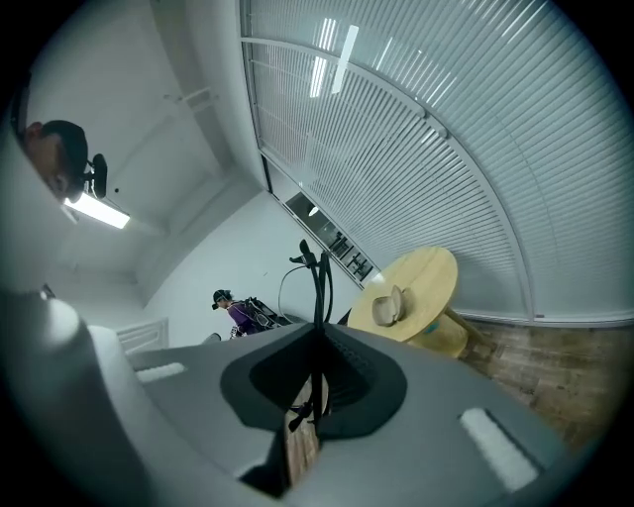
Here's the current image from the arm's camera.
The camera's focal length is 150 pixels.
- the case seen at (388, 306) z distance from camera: 54cm
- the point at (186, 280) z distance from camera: 203cm
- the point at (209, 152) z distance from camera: 185cm
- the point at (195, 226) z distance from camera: 220cm
